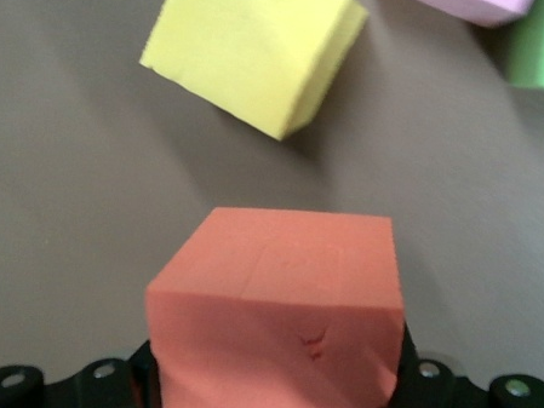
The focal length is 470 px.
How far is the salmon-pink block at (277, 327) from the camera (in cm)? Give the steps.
Actual span ≈ 6.2 cm
Opposite edges: (149, 327), (402, 327)
Span in the image = 402 − 149 = 253 px
Depth = focal length × actual span / span in the image = 470 × 6.2 / 253 = 11.5 cm
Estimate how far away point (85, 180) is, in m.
0.269
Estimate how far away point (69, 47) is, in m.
0.253
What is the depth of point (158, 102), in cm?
25.1
